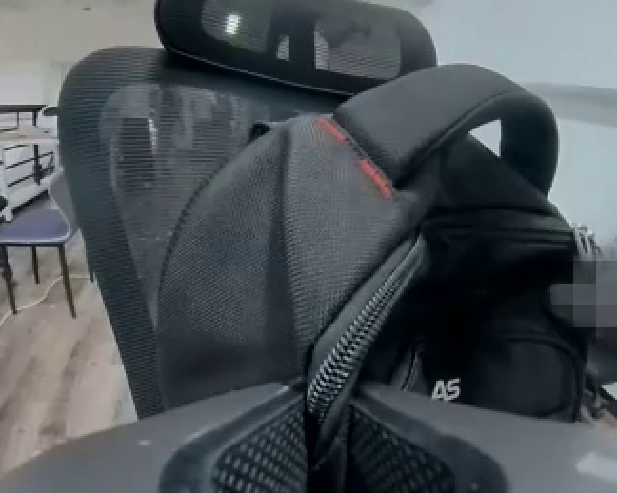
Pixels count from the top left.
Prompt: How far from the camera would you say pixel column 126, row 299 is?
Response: 26.0 cm.

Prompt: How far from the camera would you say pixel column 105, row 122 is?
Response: 22.8 cm.

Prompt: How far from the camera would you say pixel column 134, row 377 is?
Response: 27.0 cm.

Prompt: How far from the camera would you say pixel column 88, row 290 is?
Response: 137.5 cm.

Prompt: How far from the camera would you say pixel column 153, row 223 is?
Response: 26.4 cm.

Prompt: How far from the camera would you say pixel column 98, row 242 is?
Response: 24.2 cm.

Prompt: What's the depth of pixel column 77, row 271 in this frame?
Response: 148.2 cm.

